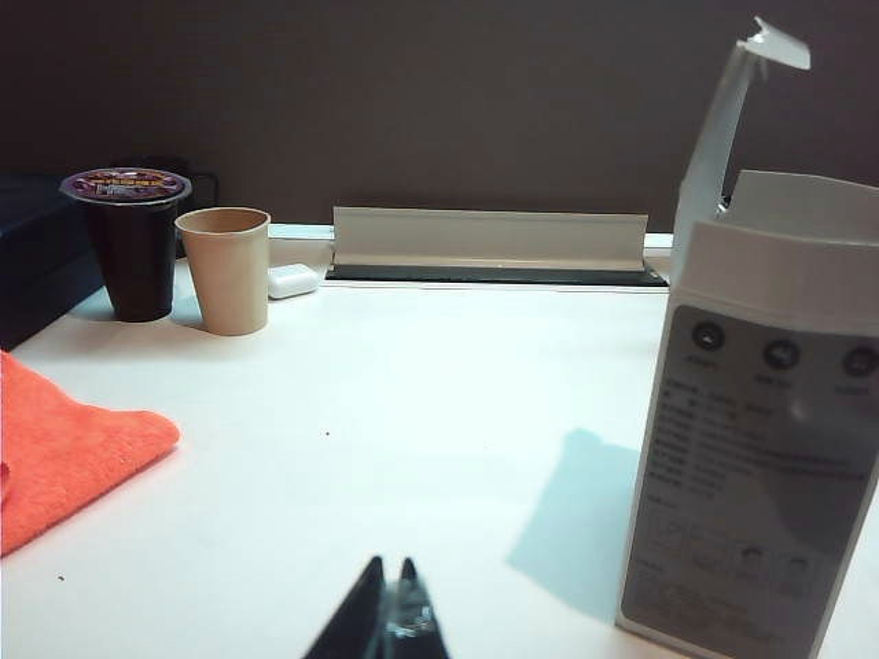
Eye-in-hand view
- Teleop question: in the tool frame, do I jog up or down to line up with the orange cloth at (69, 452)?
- down
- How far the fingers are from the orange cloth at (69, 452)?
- 0.339 m
